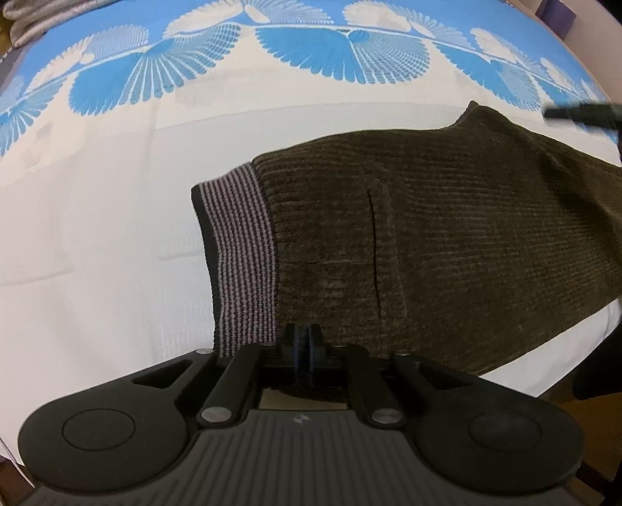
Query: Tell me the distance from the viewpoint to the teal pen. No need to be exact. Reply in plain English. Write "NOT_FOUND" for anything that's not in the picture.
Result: NOT_FOUND
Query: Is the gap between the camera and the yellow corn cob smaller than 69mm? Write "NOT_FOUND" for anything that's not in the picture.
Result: NOT_FOUND
Query: Where in the image do you see a striped waistband, and how far from the camera (in millimeters)? Write "NOT_FOUND" for anything that's not in the picture.
Result: (243, 253), 172mm
Query: Quick check: how far is pixel (106, 200) from pixel (86, 173)? No need to be exact. Reply in plain English.
Result: My estimate is 56mm.
